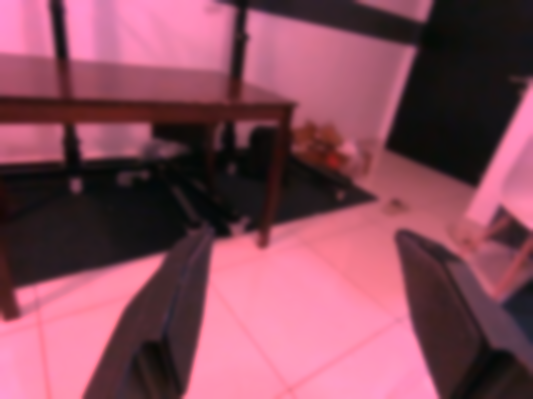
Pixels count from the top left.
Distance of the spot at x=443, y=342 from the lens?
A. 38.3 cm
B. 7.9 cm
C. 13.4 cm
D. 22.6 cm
B
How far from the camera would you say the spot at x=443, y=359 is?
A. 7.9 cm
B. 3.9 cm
A
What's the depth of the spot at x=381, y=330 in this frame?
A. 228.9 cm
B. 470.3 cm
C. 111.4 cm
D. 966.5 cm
C
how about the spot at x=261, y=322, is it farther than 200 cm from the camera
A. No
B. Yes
A
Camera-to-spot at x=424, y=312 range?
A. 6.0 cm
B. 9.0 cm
B
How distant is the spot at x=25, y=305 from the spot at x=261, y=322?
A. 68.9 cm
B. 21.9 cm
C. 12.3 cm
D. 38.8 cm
A
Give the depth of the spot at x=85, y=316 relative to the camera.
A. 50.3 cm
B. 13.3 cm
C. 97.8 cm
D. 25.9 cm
C
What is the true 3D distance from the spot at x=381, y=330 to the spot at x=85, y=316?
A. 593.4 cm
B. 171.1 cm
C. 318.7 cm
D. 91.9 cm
D
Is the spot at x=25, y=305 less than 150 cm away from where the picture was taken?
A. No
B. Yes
B
